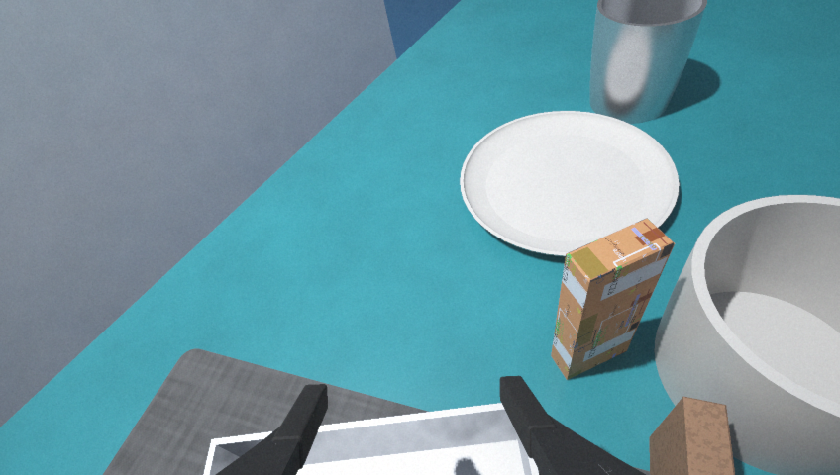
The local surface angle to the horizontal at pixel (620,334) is 90°.
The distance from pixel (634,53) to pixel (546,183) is 0.111 m.
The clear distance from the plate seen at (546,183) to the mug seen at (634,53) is 0.010 m.
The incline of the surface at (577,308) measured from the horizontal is 90°.
